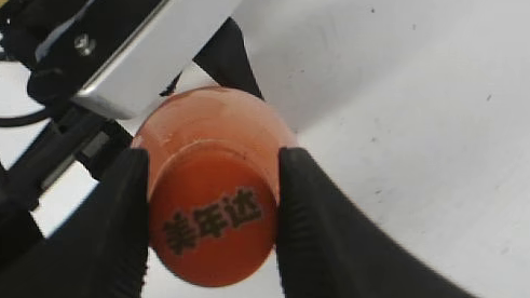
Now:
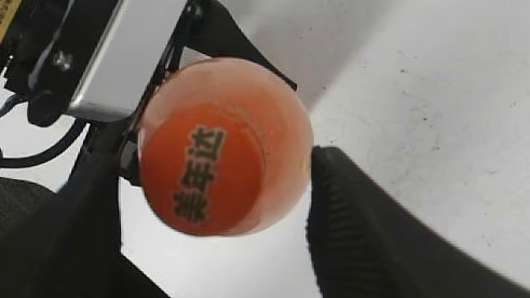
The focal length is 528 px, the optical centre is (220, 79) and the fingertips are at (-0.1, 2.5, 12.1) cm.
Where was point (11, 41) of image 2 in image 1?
[21, 0]
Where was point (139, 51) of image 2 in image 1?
[163, 59]
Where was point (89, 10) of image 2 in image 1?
[126, 2]
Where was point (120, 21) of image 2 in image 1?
[156, 23]
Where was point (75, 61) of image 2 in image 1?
[97, 48]
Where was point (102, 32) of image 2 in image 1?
[133, 29]
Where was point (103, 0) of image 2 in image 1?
out of view
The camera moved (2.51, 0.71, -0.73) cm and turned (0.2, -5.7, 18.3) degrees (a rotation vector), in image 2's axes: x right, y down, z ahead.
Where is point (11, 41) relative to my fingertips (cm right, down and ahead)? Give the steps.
Same point in image 1: (21, 0)
Lens distortion: small
Without the rotation = (21, 0) rotated by (-0.2, 5.7, -18.3) degrees = (64, 61)
Parallax in x = 64 - 11 = 53 px
Pixels from centre = 64 - 220 = -156 px
Depth = (focal length * move right - pixels from centre * move ahead) / parallax = (528 * 2.51 - (-156) * (-0.73)) / 53 = (1325.28 - 113.88) / 53 = 1211.4 / 53 = 22.9 cm
Right of the camera = (x - centre x) * depth / focal length = (11 - 220) * 22.9 / 528 = -9.1 cm
Down from the camera = (y - centre y) * depth / focal length = (41 - 79) * 22.9 / 528 = -1.6 cm
From the fingertips = (right, down, depth) - fingertips = (-9.1, -1.6, 22.9) - (-0.1, 2.5, 12.1) = (-9.0, -4.1, 10.8) cm
Between the fingers? no
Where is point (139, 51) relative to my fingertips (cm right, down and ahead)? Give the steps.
Same point in image 1: (163, 59)
Lens distortion: small
Without the rotation = (163, 59) rotated by (-0.2, 5.7, -18.3) degrees = (212, 71)
Parallax in x = 212 - 139 = 73 px
Pixels from centre = 212 - 220 = -8 px
Depth = (focal length * move right - pixels from centre * move ahead) / parallax = (528 * 2.51 - (-8) * (-0.73)) / 73 = (1325.28 - 5.84) / 73 = 1319.44 / 73 = 18.1 cm
Right of the camera = (x - centre x) * depth / focal length = (139 - 220) * 18.1 / 528 = -2.8 cm
Down from the camera = (y - centre y) * depth / focal length = (51 - 79) * 18.1 / 528 = -1.0 cm
From the fingertips = (right, down, depth) - fingertips = (-2.8, -1.0, 18.1) - (-0.1, 2.5, 12.1) = (-2.7, -3.5, 6.0) cm
Between the fingers? no
